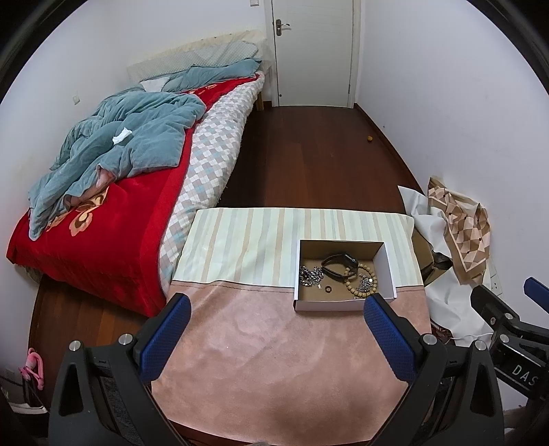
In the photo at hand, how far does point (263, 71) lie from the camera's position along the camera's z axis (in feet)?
5.17

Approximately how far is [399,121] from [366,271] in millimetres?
1377

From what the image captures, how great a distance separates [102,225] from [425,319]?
0.86 m

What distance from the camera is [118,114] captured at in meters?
0.71

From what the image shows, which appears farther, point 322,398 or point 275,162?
point 275,162

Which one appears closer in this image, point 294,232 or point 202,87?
point 294,232

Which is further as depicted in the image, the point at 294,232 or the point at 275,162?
the point at 275,162

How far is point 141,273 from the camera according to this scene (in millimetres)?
419

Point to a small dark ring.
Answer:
(328, 289)

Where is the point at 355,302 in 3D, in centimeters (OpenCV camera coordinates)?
(13.4, 11.7, 32.3)

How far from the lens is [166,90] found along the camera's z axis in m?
1.43

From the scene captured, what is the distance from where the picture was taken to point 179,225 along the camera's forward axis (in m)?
0.48

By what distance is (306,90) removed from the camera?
188.2 cm

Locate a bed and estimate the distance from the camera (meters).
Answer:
(120, 192), 0.548 meters

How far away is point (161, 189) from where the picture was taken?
1.738ft

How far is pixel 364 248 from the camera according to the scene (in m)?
0.40

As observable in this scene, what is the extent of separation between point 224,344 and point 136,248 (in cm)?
29.7

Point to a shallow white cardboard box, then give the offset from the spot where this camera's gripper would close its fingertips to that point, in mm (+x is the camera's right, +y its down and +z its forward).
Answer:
[386, 271], offset (213, 39, 231)

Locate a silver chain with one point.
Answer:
(311, 276)

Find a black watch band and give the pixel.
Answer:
(338,264)

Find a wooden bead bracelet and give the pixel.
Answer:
(364, 281)

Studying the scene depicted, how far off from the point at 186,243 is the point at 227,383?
0.34m

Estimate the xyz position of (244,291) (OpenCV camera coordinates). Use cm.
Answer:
(-6.3, 11.7, 40.9)
